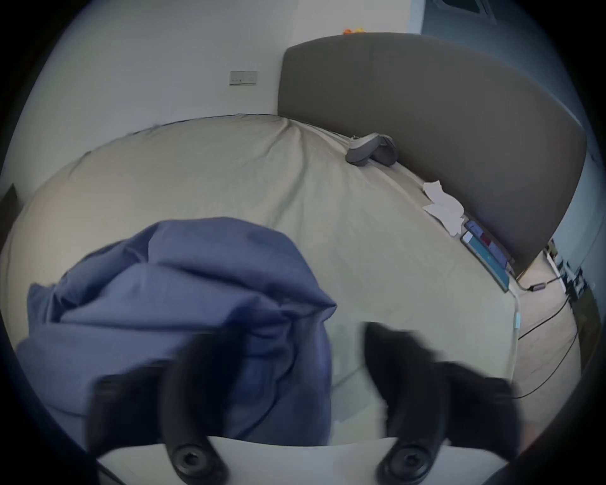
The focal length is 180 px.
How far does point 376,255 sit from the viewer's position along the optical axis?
0.184 meters

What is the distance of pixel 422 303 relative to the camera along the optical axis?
148mm

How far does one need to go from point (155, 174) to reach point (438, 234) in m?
0.516

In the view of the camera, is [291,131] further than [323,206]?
Yes

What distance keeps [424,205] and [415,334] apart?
28.4cm

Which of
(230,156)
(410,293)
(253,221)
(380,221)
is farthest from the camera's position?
(230,156)

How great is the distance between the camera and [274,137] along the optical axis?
0.464m

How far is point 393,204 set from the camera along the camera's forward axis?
0.901 feet

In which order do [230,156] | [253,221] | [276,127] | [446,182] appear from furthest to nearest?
[276,127] > [446,182] > [230,156] > [253,221]

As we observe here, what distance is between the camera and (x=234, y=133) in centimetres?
48.3

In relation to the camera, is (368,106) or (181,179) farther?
(368,106)

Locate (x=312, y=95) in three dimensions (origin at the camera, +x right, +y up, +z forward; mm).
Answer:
(47, 726, 688)

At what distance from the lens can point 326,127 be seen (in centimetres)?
70.5

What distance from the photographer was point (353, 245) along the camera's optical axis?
0.190 metres

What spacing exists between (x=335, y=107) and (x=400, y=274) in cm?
75.9

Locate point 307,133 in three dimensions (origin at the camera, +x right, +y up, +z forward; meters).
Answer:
(0.015, 0.398, 0.571)

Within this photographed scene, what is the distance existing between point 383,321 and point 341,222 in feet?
0.408

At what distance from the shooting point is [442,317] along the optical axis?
0.138 m

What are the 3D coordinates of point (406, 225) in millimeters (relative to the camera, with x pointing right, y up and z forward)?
(152, 26, 237)

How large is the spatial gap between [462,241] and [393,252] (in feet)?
0.649

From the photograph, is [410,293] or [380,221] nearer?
[410,293]

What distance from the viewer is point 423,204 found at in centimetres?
30.8

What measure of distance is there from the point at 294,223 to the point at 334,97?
2.417 feet
